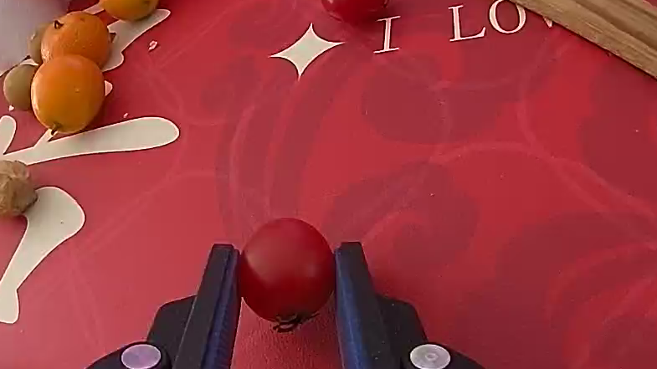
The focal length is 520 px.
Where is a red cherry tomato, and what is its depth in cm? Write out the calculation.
Location: (285, 269)
Edges: (250, 309), (323, 235)
Size in pixels = √((323 - 250)² + (309 - 235)²) = 104 px
Physical size ≈ 2.3 cm
Distance = focal length × physical size / size in pixels = 520 × 2.3 / 104 = 11.5 cm
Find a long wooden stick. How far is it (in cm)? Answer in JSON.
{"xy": [616, 39], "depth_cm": 13.0}
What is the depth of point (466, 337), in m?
0.108
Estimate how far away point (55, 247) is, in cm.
18.7
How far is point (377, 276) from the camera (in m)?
0.128
